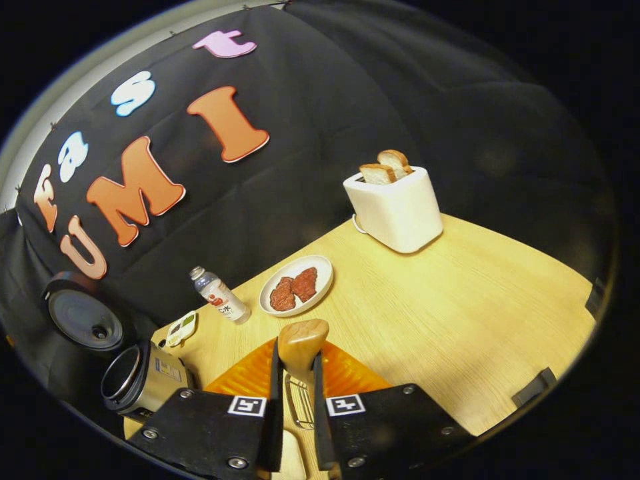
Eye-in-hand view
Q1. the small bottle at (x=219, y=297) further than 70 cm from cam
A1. No.

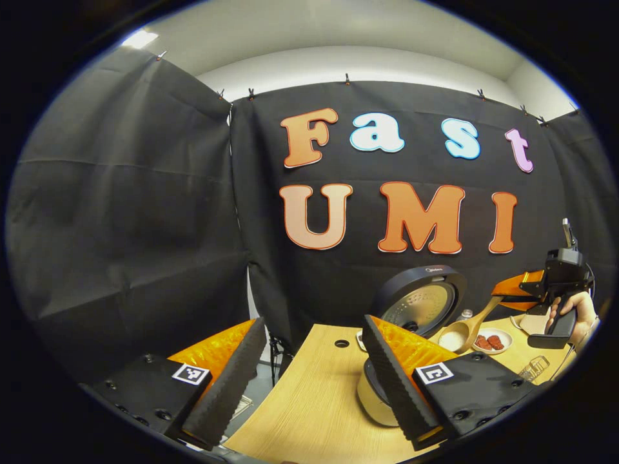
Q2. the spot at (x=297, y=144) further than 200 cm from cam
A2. No.

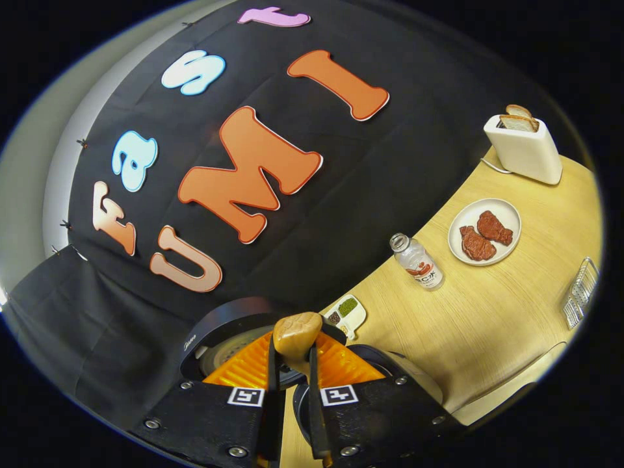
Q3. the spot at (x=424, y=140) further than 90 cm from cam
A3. No.

